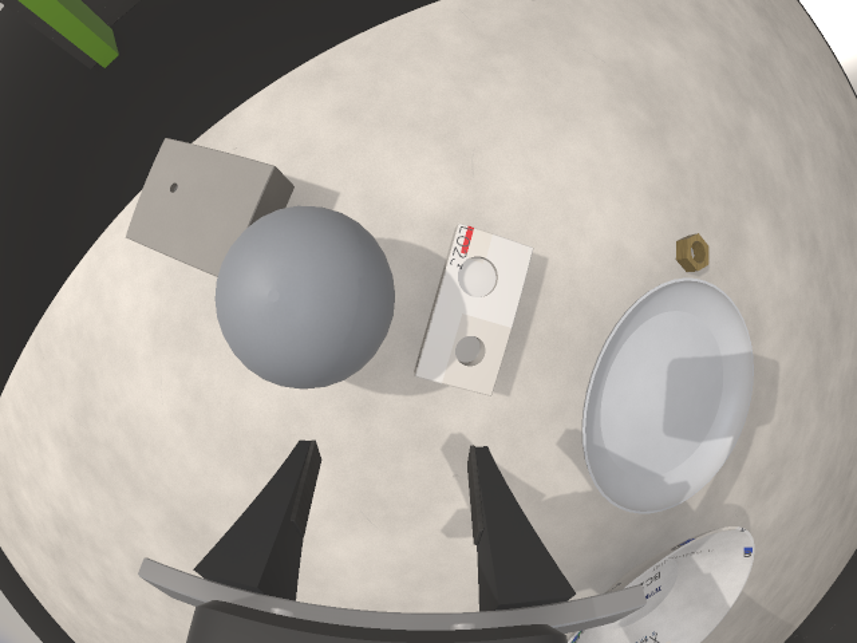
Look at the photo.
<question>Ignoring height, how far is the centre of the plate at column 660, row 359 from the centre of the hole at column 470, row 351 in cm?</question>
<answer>approx. 12.6 centimetres</answer>
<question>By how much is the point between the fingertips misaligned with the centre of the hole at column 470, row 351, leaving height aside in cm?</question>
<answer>approx. 4.1 centimetres</answer>
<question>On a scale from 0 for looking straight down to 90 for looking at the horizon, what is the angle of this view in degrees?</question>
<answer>approx. 5 deg</answer>
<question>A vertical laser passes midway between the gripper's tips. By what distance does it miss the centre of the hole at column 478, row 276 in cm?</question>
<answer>approx. 6.7 centimetres</answer>
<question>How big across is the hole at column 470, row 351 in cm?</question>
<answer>approx. 1.3 centimetres</answer>
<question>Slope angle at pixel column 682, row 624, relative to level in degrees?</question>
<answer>approx. 40 deg</answer>
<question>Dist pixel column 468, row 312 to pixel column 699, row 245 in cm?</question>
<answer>approx. 14.6 centimetres</answer>
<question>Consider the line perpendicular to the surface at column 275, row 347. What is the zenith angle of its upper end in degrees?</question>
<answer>approx. 25 deg</answer>
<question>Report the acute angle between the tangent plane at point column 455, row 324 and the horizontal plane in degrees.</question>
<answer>approx. 0 deg</answer>
